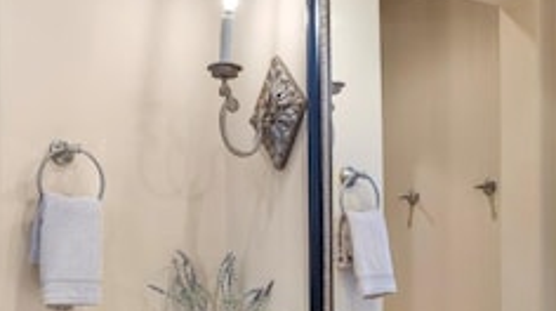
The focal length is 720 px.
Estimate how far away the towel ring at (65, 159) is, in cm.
164.7
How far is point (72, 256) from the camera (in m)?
1.577
